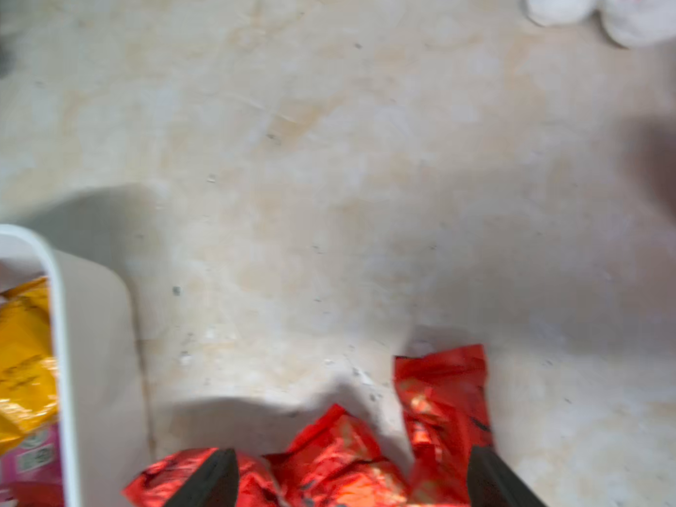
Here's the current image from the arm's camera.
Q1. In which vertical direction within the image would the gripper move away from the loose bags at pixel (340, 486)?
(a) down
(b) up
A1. b

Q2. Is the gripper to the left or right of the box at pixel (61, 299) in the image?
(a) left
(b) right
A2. b

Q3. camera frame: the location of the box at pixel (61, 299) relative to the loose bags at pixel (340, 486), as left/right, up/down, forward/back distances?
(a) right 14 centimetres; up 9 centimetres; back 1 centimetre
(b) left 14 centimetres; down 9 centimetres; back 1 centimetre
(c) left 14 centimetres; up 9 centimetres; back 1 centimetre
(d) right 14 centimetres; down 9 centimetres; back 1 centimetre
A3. c

